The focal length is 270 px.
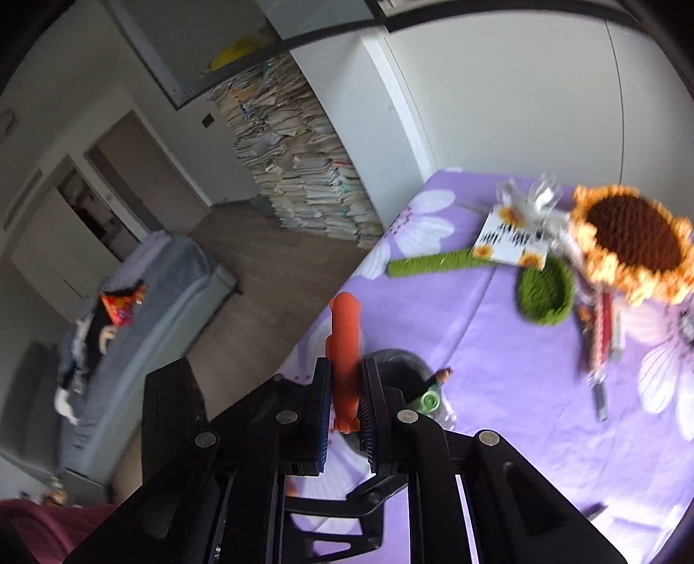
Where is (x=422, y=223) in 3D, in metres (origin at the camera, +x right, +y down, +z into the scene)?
(0.120, -0.114, 0.395)

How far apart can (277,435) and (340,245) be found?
52.95 inches

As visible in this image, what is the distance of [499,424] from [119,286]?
6.793 ft

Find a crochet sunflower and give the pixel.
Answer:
[633, 243]

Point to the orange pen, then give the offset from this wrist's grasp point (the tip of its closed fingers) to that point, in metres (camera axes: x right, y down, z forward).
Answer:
(345,347), offset (-0.001, -0.013, -0.008)

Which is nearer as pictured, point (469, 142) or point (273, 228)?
point (469, 142)

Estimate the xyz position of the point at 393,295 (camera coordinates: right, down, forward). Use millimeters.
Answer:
(61, -1, 334)

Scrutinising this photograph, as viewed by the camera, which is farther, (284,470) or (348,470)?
(348,470)

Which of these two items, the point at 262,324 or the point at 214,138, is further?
the point at 214,138

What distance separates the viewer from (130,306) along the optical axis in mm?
1137

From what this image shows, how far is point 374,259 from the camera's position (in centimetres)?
38.7

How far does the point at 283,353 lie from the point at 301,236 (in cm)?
80.3

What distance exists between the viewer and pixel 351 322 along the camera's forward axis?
12.8 centimetres

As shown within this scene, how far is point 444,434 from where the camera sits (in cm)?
6.5

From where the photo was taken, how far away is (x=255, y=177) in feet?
4.742

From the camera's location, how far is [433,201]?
0.418 m

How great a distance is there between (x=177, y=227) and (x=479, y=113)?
3855mm

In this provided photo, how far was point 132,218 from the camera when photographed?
8.599ft

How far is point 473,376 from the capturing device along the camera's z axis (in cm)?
22.8
